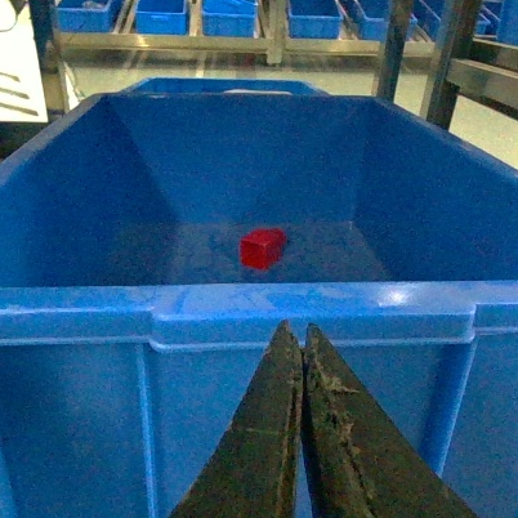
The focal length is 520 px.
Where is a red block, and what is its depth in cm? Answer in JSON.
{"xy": [262, 246], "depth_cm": 56.0}
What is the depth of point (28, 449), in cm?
21.6
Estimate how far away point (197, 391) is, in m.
0.206
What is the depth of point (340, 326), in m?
0.188
